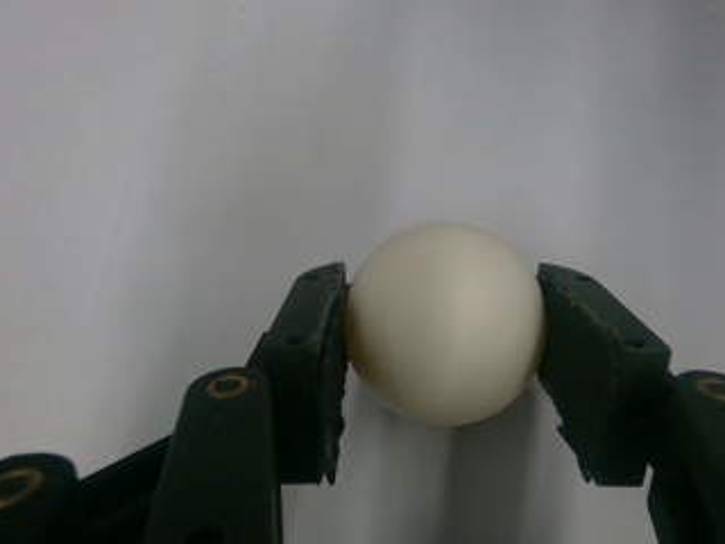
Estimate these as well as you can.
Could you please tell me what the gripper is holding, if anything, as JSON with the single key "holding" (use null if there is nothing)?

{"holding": "white ball"}

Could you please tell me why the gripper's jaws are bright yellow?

The gripper's jaws are actually dark, close to black, rather than bright yellow.

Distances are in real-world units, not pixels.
How far do you reckon pixel (254, 386) is from pixel (286, 477)?

~2 centimetres

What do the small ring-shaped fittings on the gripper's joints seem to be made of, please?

Brass-like metal

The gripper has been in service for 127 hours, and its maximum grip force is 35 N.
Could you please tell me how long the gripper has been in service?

The gripper has been in service for 127 hours.

